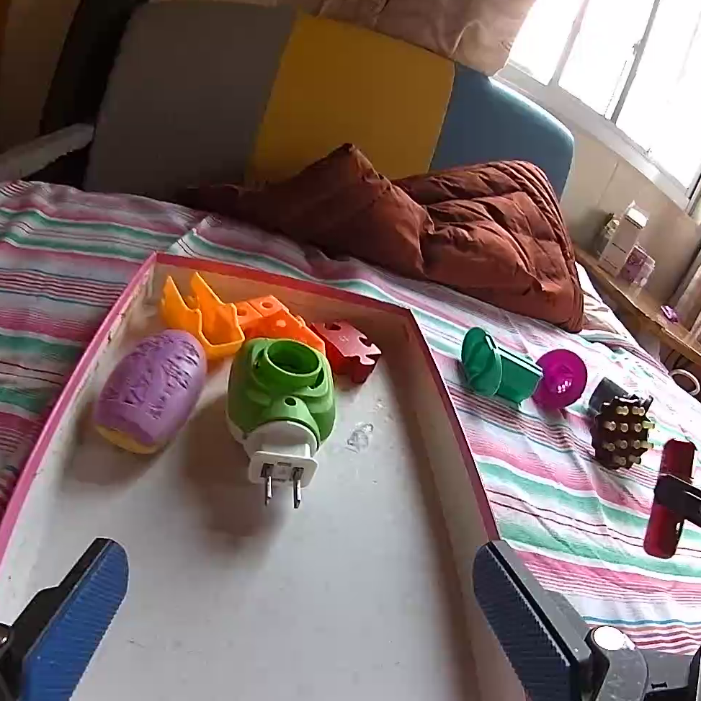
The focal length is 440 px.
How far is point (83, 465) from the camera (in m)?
0.18
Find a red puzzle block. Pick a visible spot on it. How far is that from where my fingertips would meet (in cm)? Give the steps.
Where the fingertips would meet: pixel (297, 531), depth ~ 13.1 cm
Red puzzle block: pixel (345, 344), depth ~ 27.9 cm
Forward = object depth - fingertip depth = 27.9 - 13.1 = 14.8 cm
Right of the fingertips ~ 3.0 cm
Down from the fingertips ~ -8.1 cm
Total distance = sqrt(forward**2 + right**2 + down**2) = sqrt(14.8**2 + 3.0**2 + (-8.1)**2) = 17.1 cm
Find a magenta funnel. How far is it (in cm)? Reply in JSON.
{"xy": [558, 380], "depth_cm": 34.8}
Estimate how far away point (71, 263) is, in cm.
30.3
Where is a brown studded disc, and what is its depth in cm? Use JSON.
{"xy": [621, 433], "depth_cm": 30.7}
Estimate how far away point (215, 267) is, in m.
0.29
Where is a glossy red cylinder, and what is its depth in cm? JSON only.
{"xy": [663, 533], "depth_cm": 18.8}
